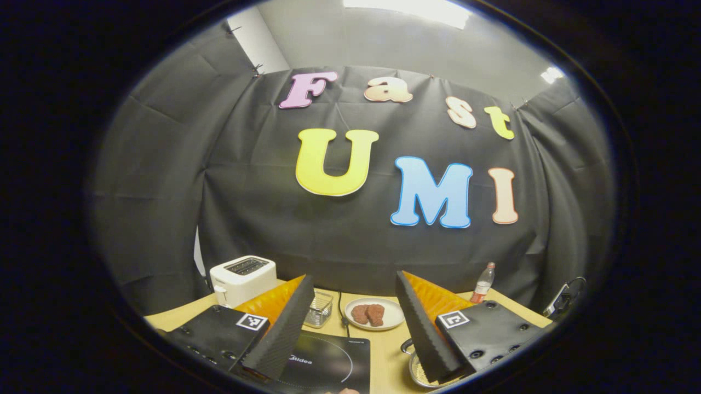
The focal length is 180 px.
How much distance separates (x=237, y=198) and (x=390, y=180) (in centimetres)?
70.2

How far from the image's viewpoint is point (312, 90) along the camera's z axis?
815 mm

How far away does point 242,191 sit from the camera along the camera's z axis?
715mm

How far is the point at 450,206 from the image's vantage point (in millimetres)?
662

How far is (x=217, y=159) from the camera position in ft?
2.413

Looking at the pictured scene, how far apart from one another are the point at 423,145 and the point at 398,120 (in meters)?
0.187

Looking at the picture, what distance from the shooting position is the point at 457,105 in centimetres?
73.3

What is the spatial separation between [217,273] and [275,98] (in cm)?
103.8

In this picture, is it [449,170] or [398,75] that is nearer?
[449,170]

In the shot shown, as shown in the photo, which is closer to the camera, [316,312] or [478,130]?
[316,312]

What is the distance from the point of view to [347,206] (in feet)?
2.282

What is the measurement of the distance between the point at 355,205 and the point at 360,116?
48.1 cm

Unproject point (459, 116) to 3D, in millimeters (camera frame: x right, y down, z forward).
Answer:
(597, -514, 720)

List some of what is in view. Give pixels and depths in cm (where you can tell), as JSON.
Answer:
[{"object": "small clear container", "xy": [320, 310]}, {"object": "white toaster", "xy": [242, 278], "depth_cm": 35.9}, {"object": "counter", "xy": [383, 342]}, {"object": "white plate", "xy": [375, 314], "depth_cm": 46.1}, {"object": "pot", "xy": [417, 375]}, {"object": "bottle", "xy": [483, 283], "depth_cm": 43.7}]

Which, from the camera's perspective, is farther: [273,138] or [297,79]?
[297,79]

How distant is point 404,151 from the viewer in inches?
28.10

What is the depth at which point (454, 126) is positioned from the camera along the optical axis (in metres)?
0.714

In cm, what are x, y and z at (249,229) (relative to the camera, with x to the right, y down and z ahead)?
(-46.4, 15.6, 69.9)
